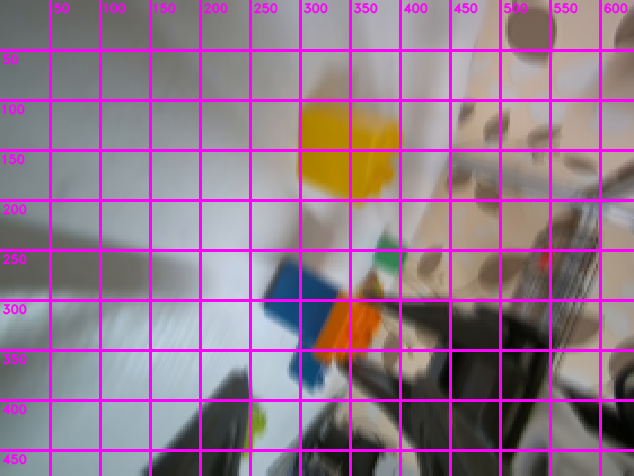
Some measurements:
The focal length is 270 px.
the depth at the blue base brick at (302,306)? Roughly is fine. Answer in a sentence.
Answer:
It's 0.15 m away.
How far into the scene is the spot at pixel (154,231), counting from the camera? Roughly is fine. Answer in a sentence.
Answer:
I'd say 0.08 m.
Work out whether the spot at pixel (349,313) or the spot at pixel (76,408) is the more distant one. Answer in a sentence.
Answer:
The spot at pixel (349,313) is farther.
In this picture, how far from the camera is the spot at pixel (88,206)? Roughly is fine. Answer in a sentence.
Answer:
The spot at pixel (88,206) sits about 0.07 m away.
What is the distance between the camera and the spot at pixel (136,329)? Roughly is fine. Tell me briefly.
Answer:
Around 0.09 m.
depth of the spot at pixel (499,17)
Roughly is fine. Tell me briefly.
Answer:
Around 0.43 m.
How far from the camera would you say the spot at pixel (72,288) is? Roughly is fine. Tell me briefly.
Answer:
About 0.07 m from the camera.
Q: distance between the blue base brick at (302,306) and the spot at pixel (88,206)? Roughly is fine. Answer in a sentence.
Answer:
It comes to 0.11 m.
